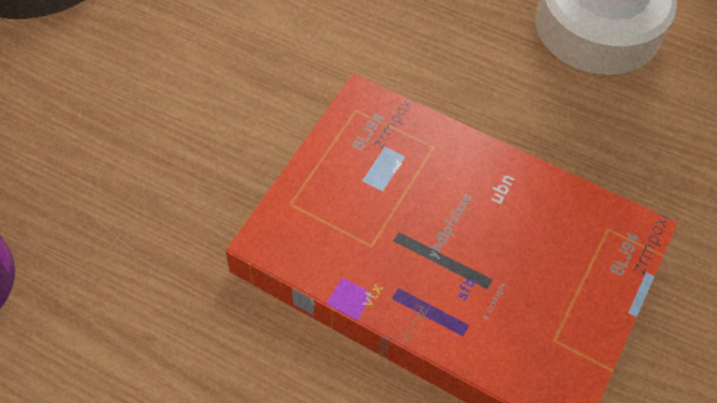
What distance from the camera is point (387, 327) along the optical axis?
1.477ft

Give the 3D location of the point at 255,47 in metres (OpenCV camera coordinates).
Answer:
(-0.065, -0.097, 0.569)

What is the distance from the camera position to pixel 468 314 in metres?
0.455

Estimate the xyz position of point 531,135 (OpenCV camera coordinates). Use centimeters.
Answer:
(10.2, -3.9, 54.2)

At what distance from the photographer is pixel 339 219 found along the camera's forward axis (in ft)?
1.574

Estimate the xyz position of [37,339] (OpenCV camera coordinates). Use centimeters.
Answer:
(-16.7, 7.2, 46.8)

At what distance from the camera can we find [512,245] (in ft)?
1.559

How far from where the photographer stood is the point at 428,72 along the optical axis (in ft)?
1.848

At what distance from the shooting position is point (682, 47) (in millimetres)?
579

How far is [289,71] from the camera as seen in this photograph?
0.561m

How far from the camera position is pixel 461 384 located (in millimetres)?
444

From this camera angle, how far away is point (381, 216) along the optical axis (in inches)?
18.95
